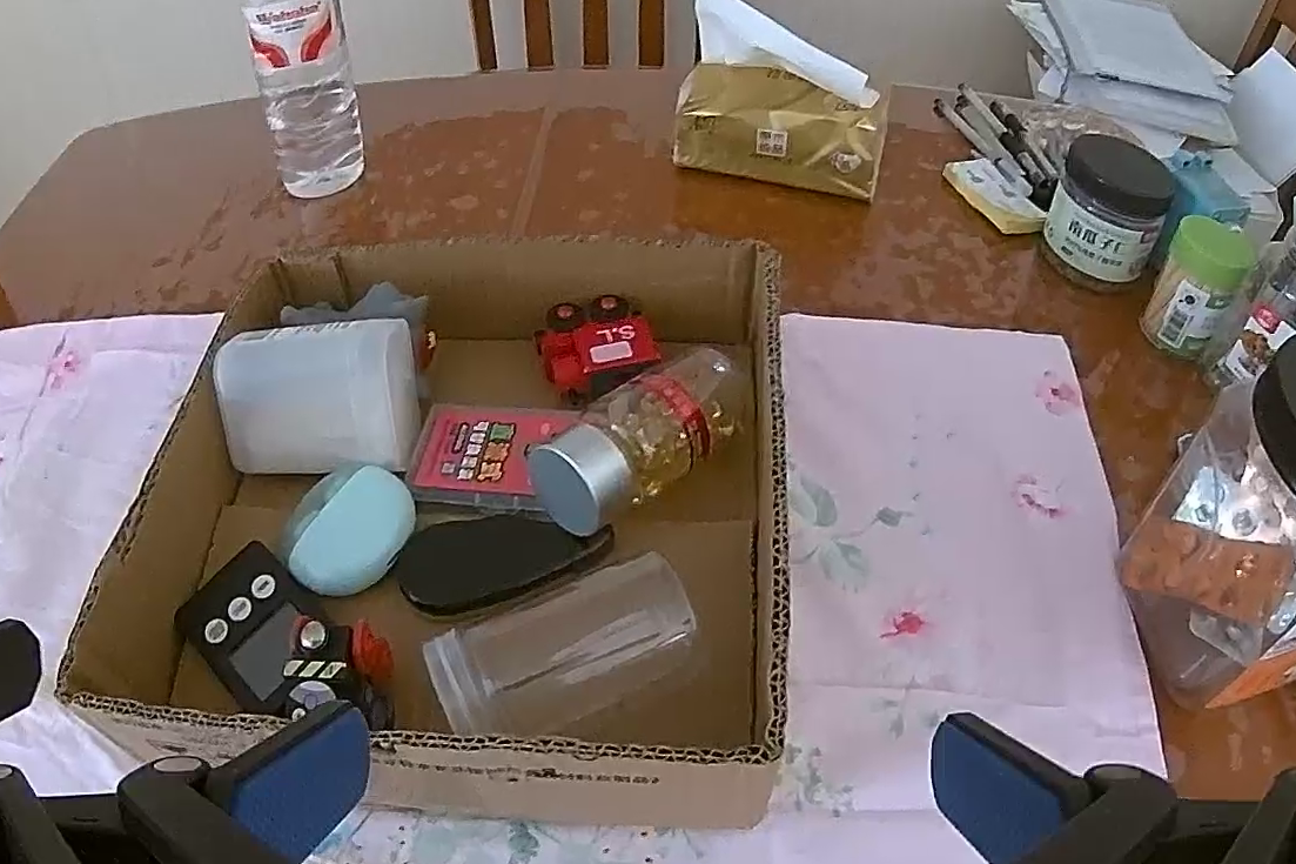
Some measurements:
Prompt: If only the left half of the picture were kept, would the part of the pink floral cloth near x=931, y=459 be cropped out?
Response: yes

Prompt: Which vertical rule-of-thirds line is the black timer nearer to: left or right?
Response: left

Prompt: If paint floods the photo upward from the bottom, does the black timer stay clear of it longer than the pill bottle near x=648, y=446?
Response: no

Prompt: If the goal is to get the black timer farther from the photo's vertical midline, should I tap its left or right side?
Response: right

